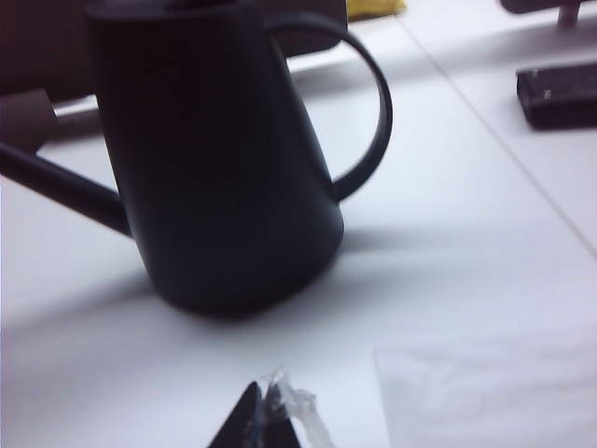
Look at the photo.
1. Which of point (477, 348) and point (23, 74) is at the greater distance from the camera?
point (23, 74)
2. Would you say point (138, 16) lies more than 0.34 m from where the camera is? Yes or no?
no
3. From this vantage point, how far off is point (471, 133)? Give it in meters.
approx. 0.402 m
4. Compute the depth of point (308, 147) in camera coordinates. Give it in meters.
approx. 0.258 m
